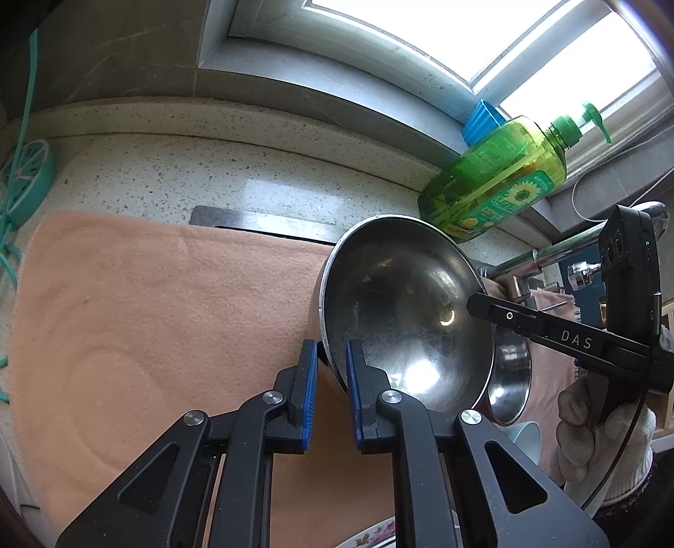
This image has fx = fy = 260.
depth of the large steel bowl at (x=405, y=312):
7.2 in
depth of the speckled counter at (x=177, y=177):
8.4 in
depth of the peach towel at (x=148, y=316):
5.6 in
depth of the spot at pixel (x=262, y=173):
10.1 in
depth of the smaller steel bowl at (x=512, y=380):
8.7 in
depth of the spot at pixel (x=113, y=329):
5.0 in
